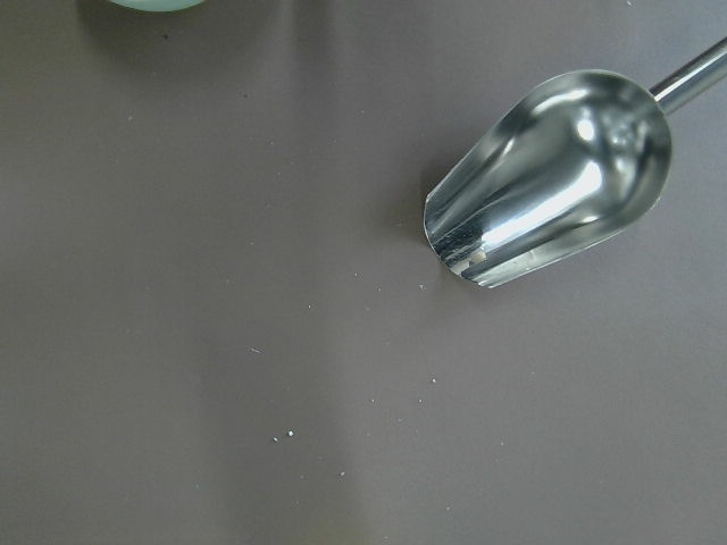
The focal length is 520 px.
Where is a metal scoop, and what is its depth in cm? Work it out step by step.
Location: (571, 167)
Edges: (538, 87), (634, 219)
Size in pixels = sqrt((634 - 538)**2 + (219 - 87)**2) = 163 px
Physical size ~ 9.7 cm
Distance = focal length * physical size / size in pixels = 520 * 9.7 / 163 = 30.9 cm
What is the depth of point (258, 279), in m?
0.349
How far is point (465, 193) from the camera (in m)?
0.330
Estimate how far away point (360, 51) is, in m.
0.340
